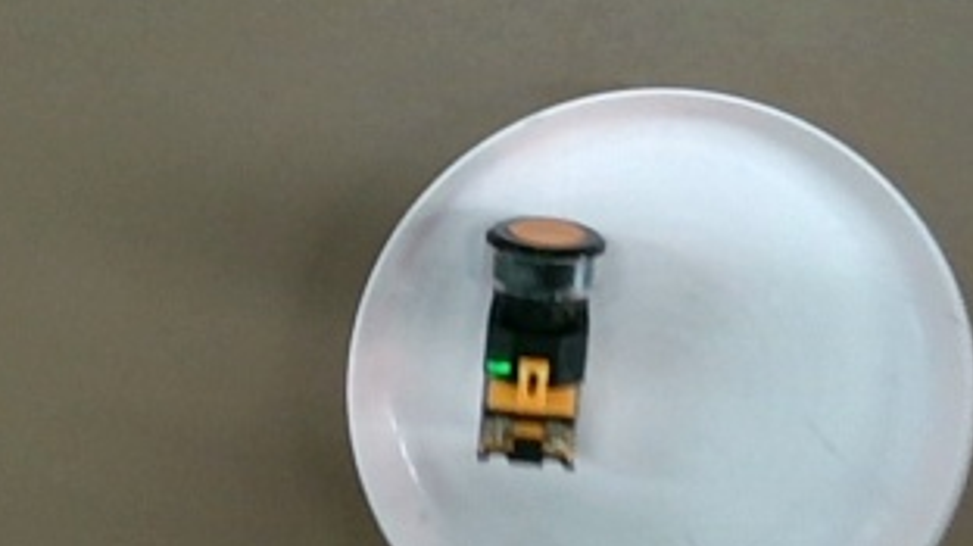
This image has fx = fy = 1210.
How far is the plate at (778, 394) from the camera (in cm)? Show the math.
Actual size ≈ 18.3 cm
Edge pixels: (365, 492), (955, 289)
Size in pixels = sqrt((955 - 365)^2 + (492 - 289)^2) = 624 px
Depth = focal length * actual size / size in pixels = 1210 * 18.3 / 624 = 35.5 cm
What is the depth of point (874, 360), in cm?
35.7
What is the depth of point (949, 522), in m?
0.35
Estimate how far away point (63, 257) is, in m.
0.38
